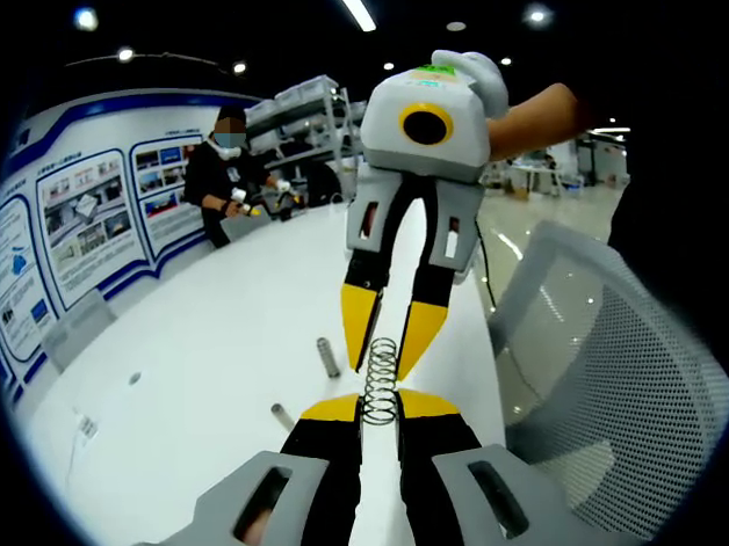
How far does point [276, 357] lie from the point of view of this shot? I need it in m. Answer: about 0.331 m
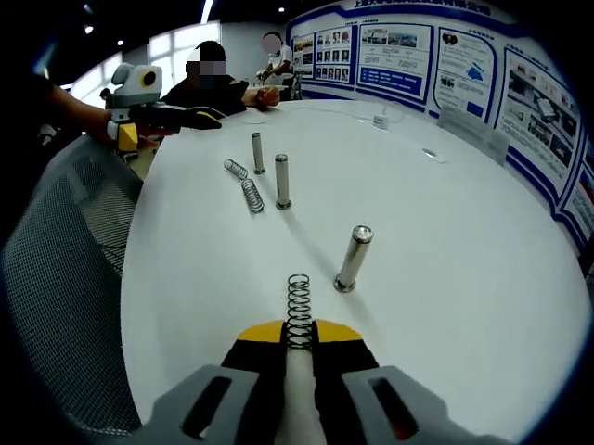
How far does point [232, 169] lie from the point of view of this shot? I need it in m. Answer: about 0.259 m
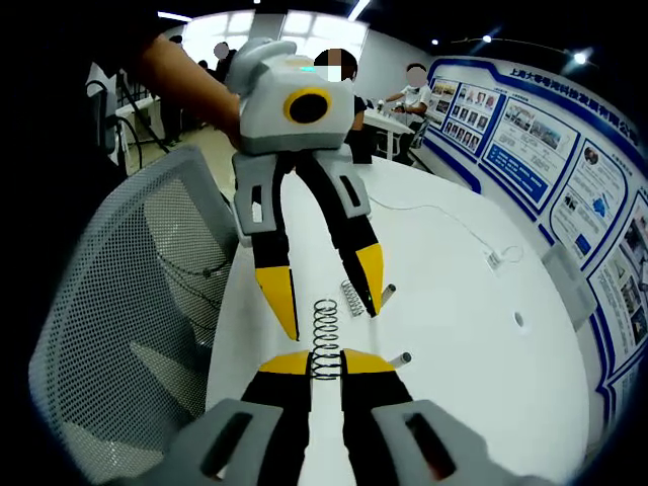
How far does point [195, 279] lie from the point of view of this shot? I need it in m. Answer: about 0.259 m
